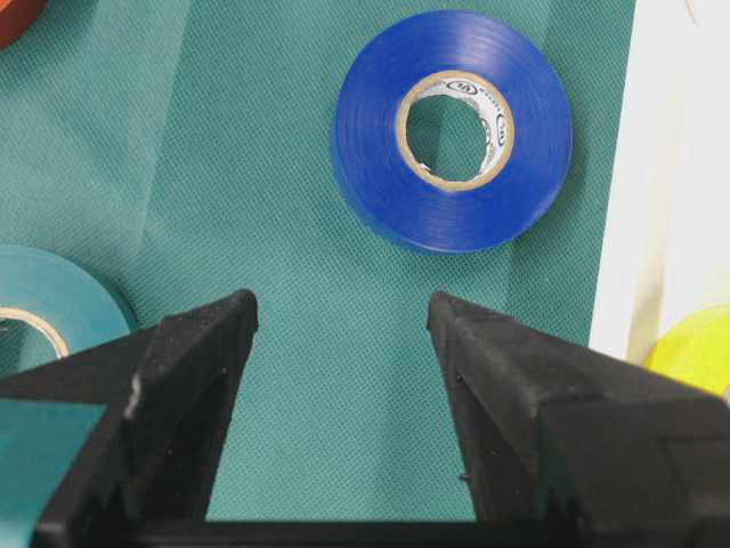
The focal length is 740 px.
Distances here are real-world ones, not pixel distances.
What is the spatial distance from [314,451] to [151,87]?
0.125 metres

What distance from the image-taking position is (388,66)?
0.224 meters

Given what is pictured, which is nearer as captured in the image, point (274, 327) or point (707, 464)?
point (707, 464)

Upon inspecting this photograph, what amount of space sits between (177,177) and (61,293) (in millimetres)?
51

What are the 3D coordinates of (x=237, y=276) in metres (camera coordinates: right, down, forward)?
(-0.038, -0.003, 0.233)

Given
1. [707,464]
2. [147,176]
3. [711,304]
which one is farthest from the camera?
[711,304]

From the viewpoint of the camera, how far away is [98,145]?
0.750 feet

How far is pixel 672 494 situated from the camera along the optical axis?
0.259 feet

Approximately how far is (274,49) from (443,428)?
13.3cm

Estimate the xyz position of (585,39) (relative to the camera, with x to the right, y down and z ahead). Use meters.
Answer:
(0.077, -0.083, 0.251)

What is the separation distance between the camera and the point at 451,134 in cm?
24.4

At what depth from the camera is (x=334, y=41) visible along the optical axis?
0.240m

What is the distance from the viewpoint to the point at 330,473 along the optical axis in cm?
23.5

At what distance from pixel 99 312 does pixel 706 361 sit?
0.184 meters

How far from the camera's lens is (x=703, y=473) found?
0.260 feet

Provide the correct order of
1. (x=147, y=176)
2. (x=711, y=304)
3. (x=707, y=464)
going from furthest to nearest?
(x=711, y=304)
(x=147, y=176)
(x=707, y=464)

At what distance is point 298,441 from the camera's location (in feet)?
0.767

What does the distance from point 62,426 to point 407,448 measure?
16.9cm

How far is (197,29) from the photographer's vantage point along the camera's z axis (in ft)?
0.768

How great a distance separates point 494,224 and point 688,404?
0.467ft

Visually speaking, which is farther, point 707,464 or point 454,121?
point 454,121

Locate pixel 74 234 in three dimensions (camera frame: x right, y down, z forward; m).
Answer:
(-0.087, -0.015, 0.227)

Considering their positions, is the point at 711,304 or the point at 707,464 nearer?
the point at 707,464
